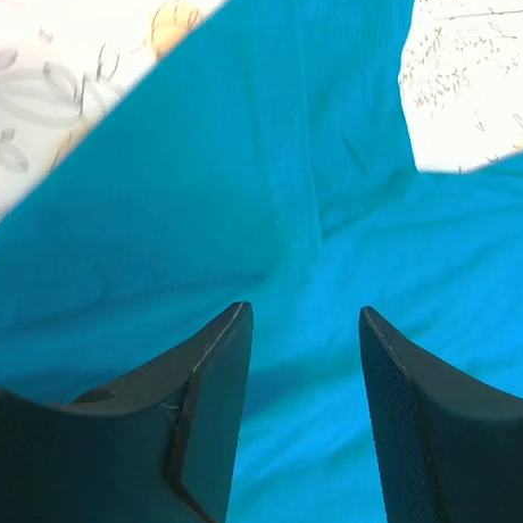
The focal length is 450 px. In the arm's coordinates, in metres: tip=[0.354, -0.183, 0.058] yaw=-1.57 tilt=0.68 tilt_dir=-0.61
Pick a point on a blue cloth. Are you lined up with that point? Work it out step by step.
Blue cloth: at (252, 176)
Where the gripper would land if lowered straight down: (262, 275)
Error right in the picture ≈ -0.003 m
Error up in the picture ≈ 0.041 m
Picture right, in the arm's axes = (cos(yaw), sin(yaw)) = (cos(-1.57), sin(-1.57)) = (0.001, -1.000)
Picture up, in the arm's axes = (-sin(yaw), cos(yaw)) = (1.000, 0.001)
Move = error right × picture right + error up × picture up = -0.003 × (0.001, -1.000) + 0.041 × (1.000, 0.001) = (0.041, 0.003) m
New position = tip + move = (0.354, -0.183) + (0.041, 0.003) = (0.395, -0.180) m
Length of the move = √(0.041² + 0.003²) = 0.041 m
Lined up (within 0.02 m)? 0.041 ≥ 0.02, so no
